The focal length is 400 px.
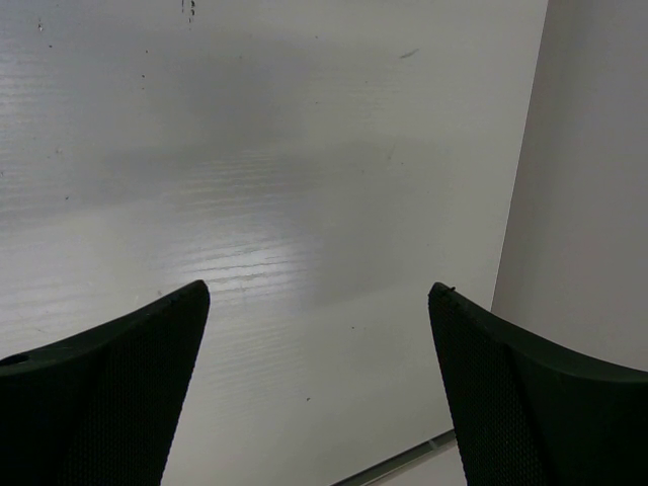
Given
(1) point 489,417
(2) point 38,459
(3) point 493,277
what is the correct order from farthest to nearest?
(3) point 493,277 → (1) point 489,417 → (2) point 38,459

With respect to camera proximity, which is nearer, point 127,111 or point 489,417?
point 489,417

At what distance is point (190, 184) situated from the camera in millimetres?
192

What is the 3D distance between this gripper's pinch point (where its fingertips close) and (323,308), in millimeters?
109

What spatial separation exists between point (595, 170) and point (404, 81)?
0.522ft

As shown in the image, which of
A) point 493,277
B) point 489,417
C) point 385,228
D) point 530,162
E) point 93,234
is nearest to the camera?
point 489,417

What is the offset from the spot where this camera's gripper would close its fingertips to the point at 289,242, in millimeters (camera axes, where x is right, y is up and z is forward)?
(-19, 18, 79)

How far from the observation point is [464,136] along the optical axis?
0.265m

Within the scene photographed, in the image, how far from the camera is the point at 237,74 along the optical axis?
186mm

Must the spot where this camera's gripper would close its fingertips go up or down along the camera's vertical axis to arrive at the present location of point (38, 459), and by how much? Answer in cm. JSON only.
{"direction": "down", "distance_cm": 1.8}

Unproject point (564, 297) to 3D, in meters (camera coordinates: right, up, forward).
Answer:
(0.184, -0.045, 0.314)

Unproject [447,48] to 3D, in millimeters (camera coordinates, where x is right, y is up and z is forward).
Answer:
(68, 115, 237)

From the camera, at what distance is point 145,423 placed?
0.100 m

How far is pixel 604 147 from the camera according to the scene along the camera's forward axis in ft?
0.891

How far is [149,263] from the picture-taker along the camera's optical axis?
19.4 centimetres

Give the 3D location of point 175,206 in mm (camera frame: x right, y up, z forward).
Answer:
(-76, 16, 192)

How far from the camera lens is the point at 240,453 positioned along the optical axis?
0.857 ft

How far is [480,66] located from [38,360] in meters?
0.269

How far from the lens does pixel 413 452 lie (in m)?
0.357

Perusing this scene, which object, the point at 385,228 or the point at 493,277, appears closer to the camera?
the point at 385,228

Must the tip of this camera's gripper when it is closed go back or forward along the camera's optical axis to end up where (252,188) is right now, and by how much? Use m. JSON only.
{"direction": "forward", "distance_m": 0.058}

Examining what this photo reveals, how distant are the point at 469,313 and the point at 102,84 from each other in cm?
16.6

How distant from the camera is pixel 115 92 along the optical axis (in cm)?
16.6

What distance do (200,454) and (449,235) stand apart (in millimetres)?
220

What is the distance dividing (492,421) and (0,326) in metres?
0.201

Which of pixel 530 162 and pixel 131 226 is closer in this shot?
pixel 131 226

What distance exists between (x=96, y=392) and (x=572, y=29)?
1.108 feet
